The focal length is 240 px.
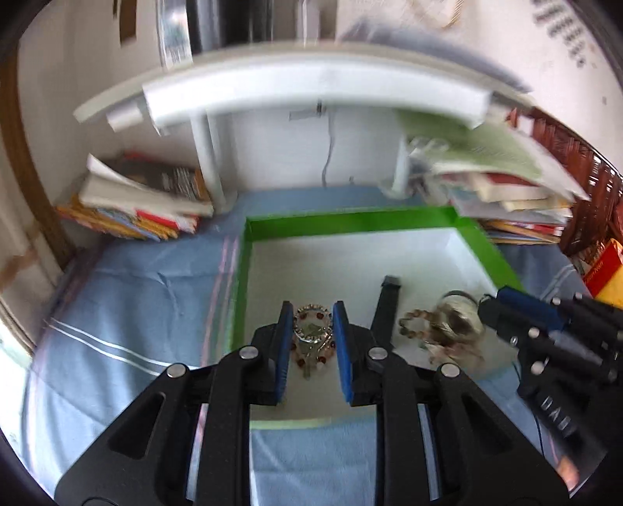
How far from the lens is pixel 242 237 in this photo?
23.0cm

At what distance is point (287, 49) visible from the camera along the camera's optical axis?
108 mm

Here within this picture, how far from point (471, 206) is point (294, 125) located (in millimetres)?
325

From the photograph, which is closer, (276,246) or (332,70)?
(332,70)

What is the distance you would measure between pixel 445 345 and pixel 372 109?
399mm

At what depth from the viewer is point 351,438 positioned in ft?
0.50

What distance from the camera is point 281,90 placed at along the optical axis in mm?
121

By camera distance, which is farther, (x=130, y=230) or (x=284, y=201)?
(x=284, y=201)

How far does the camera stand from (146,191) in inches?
11.32

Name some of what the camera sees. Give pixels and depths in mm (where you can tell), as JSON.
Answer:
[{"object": "green-walled tray", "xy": [351, 220], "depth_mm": 265}, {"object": "red-beaded bracelet", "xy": [314, 331]}]

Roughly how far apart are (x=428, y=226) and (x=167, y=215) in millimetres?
374

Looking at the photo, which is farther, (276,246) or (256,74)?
(276,246)

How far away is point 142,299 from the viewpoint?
256 millimetres

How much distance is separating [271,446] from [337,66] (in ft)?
0.93

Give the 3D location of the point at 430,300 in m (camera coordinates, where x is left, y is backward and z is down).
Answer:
(-0.140, -0.251, 0.063)

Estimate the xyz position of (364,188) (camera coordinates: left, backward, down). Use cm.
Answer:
(-10.7, -46.8, -11.9)

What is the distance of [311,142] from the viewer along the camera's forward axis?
425 millimetres

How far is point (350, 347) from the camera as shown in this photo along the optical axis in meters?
0.08
